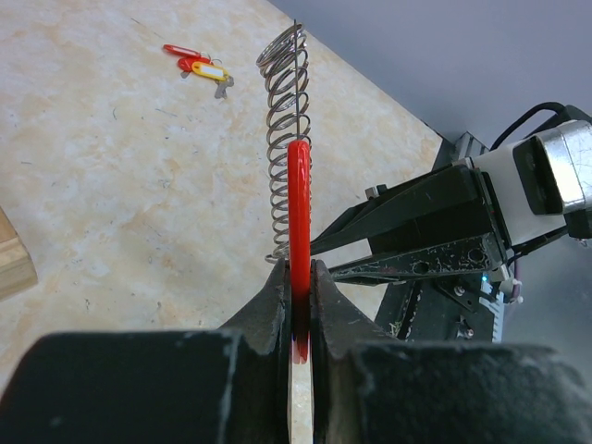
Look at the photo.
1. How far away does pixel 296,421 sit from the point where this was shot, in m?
Approx. 0.308 m
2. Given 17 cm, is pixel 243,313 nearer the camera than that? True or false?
True
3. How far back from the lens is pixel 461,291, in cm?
Approx. 46.6 cm
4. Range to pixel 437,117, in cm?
Approx. 73.1 cm
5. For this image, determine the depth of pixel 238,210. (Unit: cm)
Approx. 39.2 cm
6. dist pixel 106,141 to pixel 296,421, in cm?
Approx. 32.4 cm
